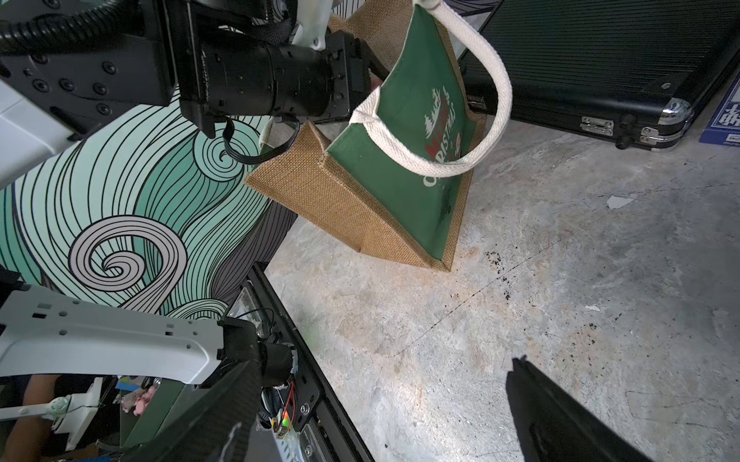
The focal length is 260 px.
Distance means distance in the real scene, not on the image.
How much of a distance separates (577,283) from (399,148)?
0.237 m

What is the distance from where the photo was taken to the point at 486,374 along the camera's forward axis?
0.969ft

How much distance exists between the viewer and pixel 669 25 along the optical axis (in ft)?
0.862

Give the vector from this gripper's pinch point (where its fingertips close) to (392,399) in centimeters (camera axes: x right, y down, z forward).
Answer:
(2.1, 16.2, 25.1)

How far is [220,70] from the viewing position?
18.1 cm

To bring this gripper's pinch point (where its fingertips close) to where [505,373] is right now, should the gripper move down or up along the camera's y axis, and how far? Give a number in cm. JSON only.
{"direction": "down", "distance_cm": 9.8}

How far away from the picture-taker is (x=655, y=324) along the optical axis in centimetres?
23.4

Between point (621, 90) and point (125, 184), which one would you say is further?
point (125, 184)

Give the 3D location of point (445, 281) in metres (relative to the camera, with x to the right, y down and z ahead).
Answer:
(0.098, 0.070, 0.366)

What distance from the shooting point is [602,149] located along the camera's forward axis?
0.313m

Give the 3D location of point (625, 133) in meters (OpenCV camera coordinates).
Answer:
(0.269, -0.095, 0.280)

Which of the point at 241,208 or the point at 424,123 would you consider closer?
the point at 424,123

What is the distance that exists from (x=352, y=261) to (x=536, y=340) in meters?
0.304

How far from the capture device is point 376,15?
0.986 feet

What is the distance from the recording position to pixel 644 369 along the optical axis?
8.97 inches

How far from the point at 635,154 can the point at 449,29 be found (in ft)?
0.811

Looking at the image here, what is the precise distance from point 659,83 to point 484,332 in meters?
0.291

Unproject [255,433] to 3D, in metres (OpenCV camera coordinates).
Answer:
(-0.213, 0.337, 0.456)

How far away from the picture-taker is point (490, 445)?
270 mm

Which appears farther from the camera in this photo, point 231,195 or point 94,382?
point 94,382

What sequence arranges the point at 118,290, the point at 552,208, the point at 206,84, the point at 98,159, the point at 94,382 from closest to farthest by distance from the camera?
the point at 206,84
the point at 552,208
the point at 98,159
the point at 118,290
the point at 94,382

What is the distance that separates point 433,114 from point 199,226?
571 mm

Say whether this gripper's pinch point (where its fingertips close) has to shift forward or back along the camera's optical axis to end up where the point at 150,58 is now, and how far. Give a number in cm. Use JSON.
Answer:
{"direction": "forward", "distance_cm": 6.2}

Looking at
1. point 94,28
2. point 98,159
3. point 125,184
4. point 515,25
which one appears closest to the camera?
point 94,28

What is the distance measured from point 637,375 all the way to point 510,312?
0.358ft

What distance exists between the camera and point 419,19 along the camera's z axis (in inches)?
9.41

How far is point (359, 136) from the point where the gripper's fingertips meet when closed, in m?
0.176
